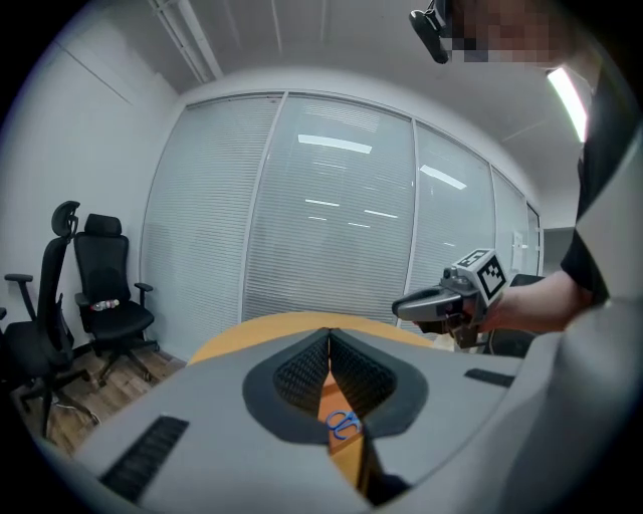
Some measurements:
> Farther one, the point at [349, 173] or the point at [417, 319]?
the point at [349, 173]
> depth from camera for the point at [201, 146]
34.0 inches
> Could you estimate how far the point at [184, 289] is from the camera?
35.4 inches
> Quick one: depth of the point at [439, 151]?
38.6 inches
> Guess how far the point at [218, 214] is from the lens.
35.4 inches
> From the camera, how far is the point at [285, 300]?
37.3 inches
